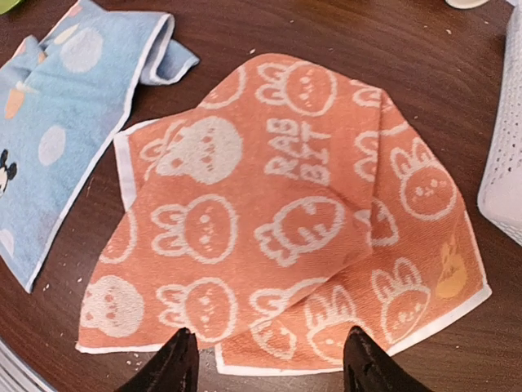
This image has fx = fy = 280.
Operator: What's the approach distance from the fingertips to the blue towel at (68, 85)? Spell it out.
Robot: sixteen centimetres
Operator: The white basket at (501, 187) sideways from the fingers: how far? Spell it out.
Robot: right by seventeen centimetres
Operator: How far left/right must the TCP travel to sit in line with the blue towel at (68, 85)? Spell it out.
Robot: left by nineteen centimetres
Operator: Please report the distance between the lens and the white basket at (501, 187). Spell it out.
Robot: fifteen centimetres
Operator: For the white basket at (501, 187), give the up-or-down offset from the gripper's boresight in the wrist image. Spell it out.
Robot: up by three centimetres
